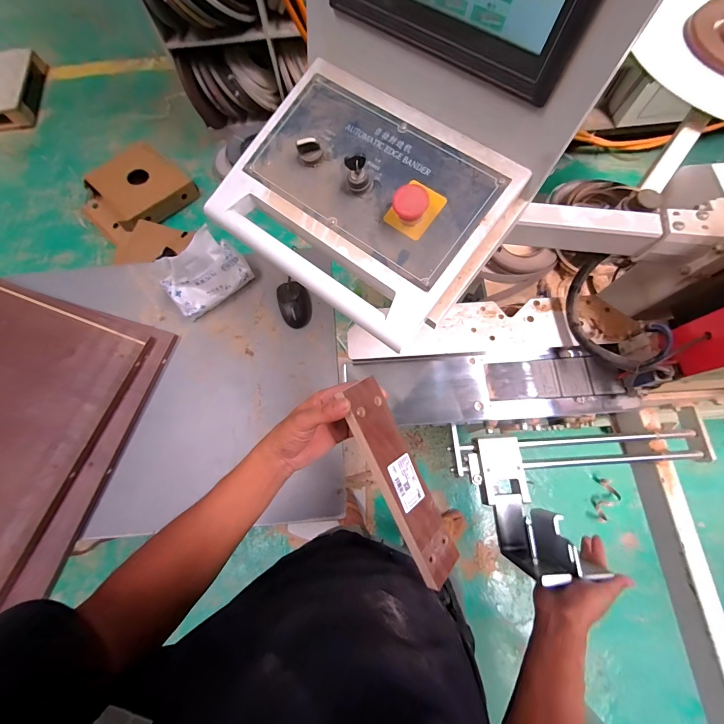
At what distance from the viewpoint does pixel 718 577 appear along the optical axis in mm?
1295

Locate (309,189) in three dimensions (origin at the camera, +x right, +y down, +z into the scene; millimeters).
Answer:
(-65, -212, 399)

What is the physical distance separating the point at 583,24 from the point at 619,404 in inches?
24.50

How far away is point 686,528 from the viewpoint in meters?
0.677

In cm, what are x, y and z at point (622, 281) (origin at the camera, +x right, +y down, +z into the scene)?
(57.8, -17.8, 71.9)

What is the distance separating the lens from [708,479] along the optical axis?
1372mm

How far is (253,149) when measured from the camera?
1.360 ft

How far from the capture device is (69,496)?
0.619 meters

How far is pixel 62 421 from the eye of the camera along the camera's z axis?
25.69 inches

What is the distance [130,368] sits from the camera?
67.5 centimetres

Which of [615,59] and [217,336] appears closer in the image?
[615,59]

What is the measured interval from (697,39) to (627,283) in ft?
2.802

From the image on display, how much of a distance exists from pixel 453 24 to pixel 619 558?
70.01 inches

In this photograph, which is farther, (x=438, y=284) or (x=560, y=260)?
(x=560, y=260)

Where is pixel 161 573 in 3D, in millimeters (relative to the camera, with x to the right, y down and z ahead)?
(-218, 229, 352)

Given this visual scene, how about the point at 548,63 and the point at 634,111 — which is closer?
the point at 548,63

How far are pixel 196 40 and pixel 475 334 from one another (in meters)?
1.951

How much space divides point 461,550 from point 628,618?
626 millimetres

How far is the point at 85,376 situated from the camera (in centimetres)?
66.1

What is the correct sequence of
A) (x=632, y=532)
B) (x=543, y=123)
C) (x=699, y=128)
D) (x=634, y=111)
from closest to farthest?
(x=543, y=123) < (x=699, y=128) < (x=632, y=532) < (x=634, y=111)

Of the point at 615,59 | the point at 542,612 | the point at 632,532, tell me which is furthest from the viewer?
the point at 632,532

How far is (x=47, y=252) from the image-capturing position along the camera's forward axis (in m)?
2.067

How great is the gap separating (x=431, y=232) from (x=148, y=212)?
200.6 centimetres
